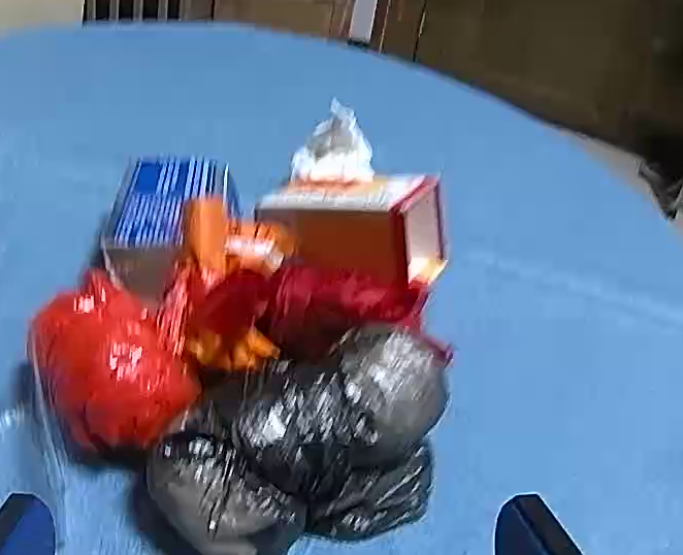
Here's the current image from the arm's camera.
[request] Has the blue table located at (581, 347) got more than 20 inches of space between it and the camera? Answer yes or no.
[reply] No
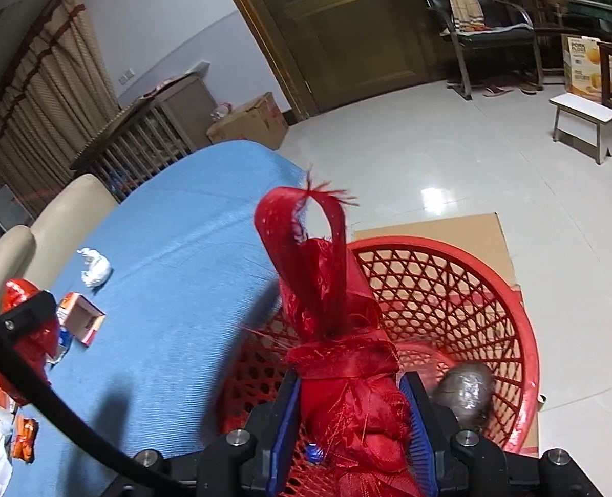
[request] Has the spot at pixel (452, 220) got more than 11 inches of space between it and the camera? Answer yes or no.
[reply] Yes
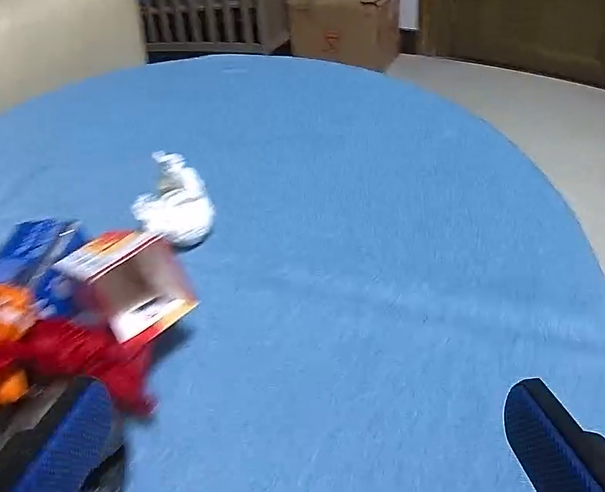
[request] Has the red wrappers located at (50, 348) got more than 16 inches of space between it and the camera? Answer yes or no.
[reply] No
